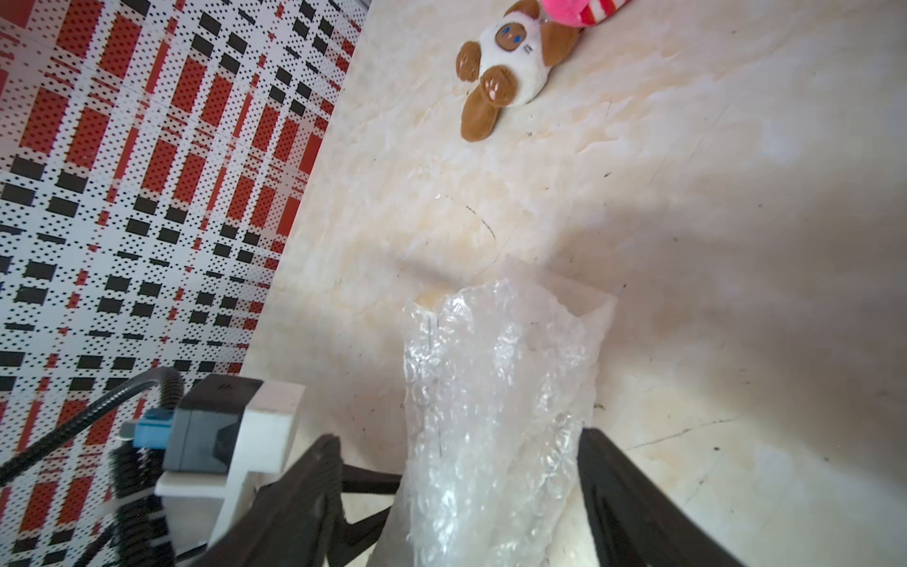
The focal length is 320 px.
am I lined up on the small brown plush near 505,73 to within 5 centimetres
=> No
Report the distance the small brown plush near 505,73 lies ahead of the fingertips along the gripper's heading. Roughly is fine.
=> 22 centimetres
